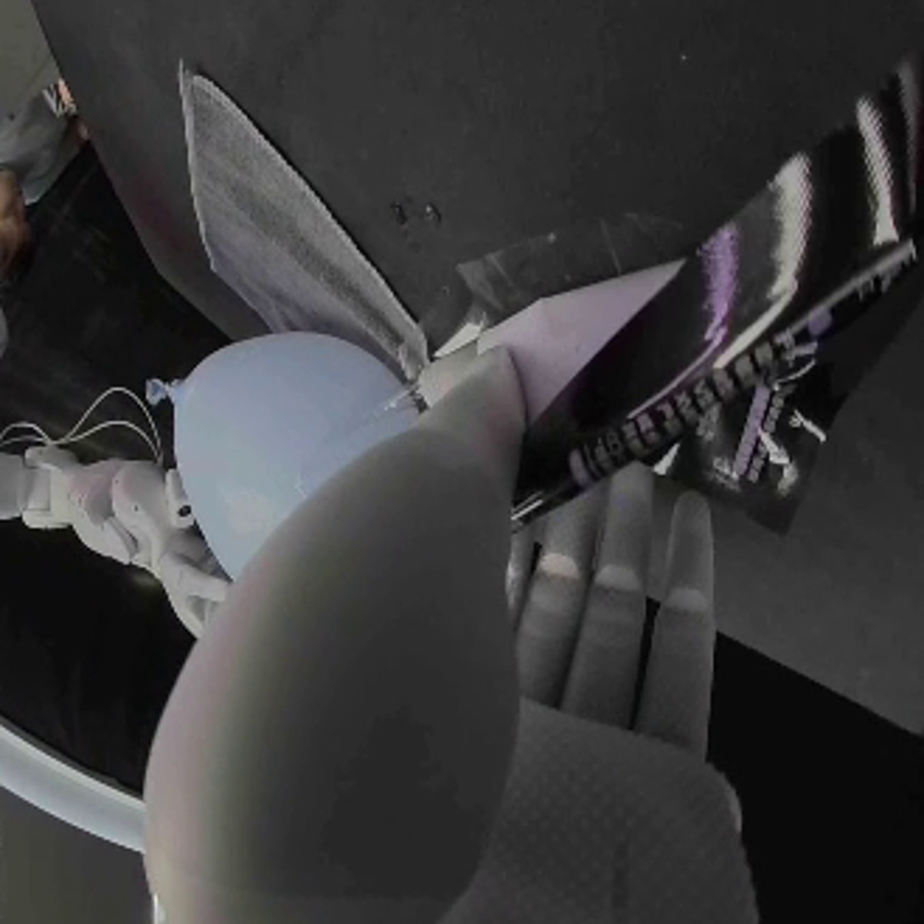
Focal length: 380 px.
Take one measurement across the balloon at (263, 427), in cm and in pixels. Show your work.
Physical span ≈ 13.4 cm
Opposite edges: (189, 492), (357, 348)
Span in the image = √((357 − 189)² + (492 − 348)²) = 221 px
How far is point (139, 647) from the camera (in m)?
1.172
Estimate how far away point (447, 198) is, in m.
0.121
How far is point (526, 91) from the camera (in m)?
0.073
